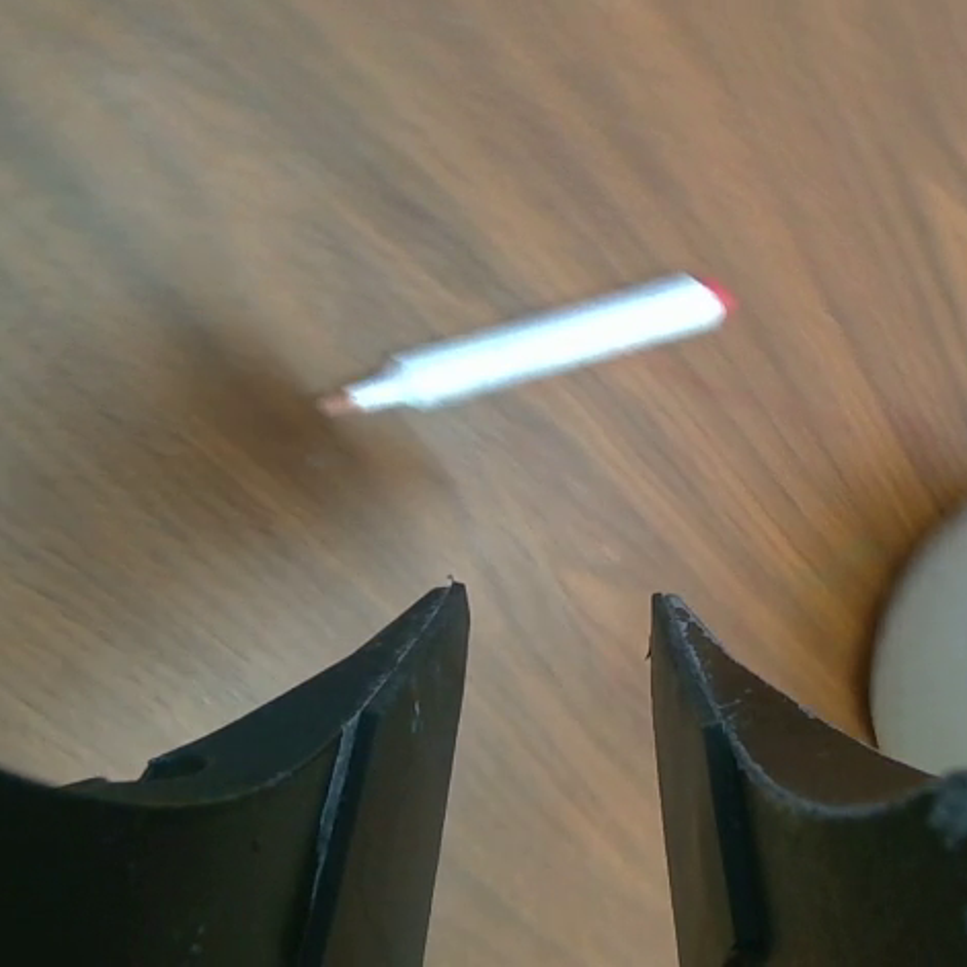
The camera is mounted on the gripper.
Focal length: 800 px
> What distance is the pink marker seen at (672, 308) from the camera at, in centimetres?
Close to 22.0 centimetres.
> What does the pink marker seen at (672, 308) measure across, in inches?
Probably around 0.6 inches.
